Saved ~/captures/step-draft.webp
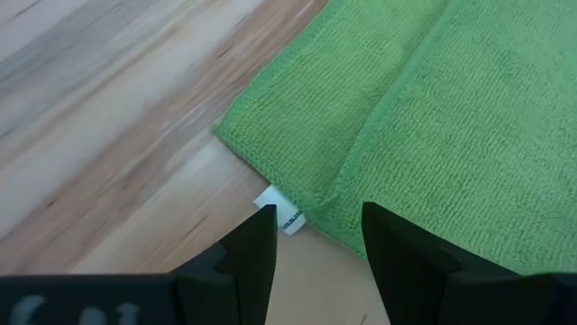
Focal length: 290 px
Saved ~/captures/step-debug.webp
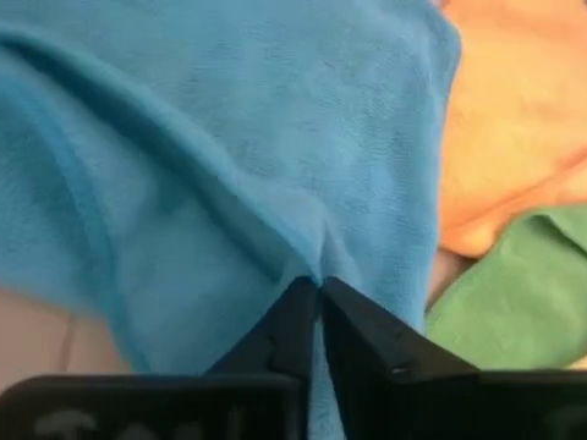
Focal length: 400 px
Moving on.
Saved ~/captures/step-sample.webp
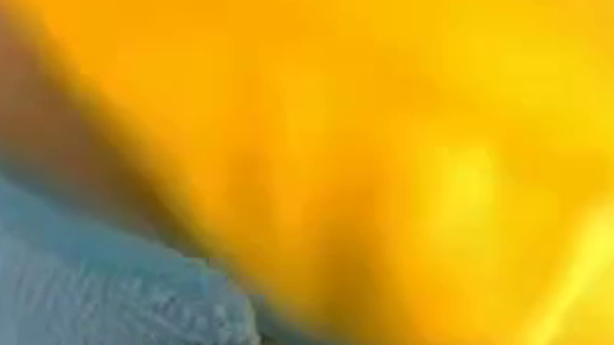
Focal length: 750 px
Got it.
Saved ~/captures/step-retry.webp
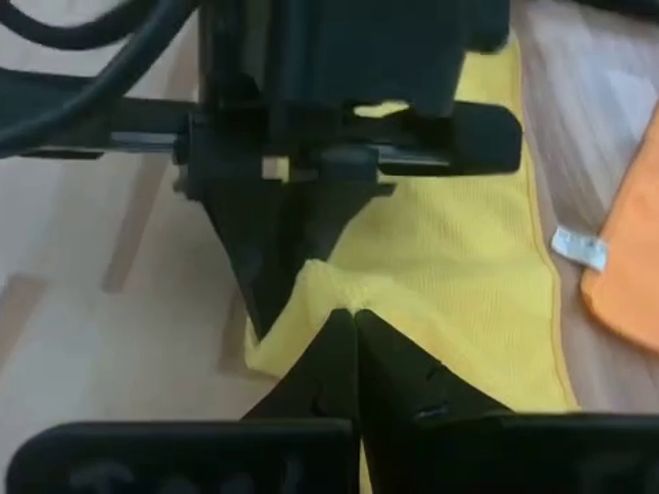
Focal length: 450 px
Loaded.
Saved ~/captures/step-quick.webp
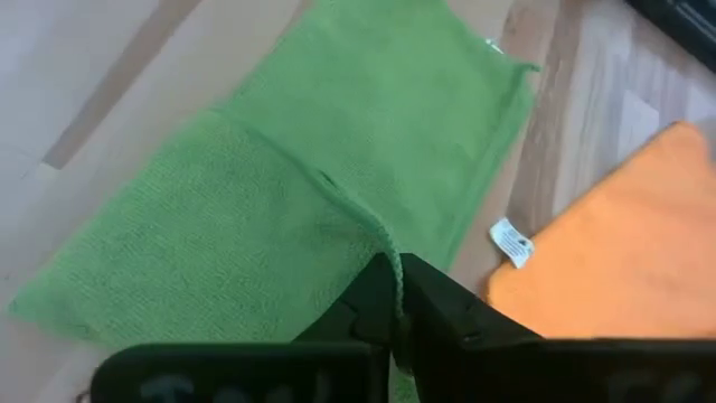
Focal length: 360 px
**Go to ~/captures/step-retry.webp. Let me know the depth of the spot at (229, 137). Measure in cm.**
Estimated at 14.1 cm.

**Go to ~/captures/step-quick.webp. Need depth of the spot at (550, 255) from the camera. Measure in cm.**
That's 23.9 cm.

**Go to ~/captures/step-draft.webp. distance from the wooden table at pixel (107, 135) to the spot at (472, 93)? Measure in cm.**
16.8 cm or so.

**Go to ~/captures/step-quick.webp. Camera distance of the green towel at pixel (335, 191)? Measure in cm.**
19.4 cm, roughly.

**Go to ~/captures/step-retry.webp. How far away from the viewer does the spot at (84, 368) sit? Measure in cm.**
Maybe 16.0 cm.

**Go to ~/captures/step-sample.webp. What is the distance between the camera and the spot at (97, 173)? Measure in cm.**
Roughly 15.5 cm from the viewpoint.

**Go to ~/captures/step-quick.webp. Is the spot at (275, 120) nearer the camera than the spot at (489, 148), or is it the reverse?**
The spot at (275, 120), by the look of it.

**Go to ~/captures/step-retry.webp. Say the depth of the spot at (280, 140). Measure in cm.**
The depth is 14.7 cm.

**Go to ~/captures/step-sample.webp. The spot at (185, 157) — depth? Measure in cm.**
About 15.2 cm.

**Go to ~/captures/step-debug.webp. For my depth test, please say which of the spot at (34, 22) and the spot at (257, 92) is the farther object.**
My answer is the spot at (257, 92).

